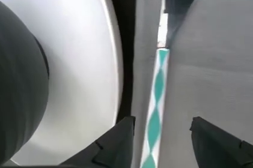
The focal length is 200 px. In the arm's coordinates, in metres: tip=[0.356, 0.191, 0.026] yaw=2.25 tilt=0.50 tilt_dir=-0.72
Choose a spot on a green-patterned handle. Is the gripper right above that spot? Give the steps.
Green-patterned handle: pixel (153, 128)
Going straight down, the gripper lands at: (181, 108)
Gap right in the picture: about -0.017 m
Gap up in the picture: about -0.018 m
Picture right, in the arm's axes = (cos(yaw), sin(yaw)) = (cos(2.25), sin(2.25)) = (-0.628, 0.778)
Picture up, in the arm's axes = (-sin(yaw), cos(yaw)) = (-0.778, -0.628)
Move = gap right * picture right + gap up * picture up = -0.017 * (-0.628, 0.778) + (-0.018) * (-0.778, -0.628) = (0.025, -0.002) m
Target = tip + move = (0.356, 0.191) + (0.025, -0.002) = (0.381, 0.189) m
Length of the move = sqrt(0.025^2 + (-0.002)^2) = 0.025 m
Lined up (within 0.02 m)? 0.025 >= 0.02, so no
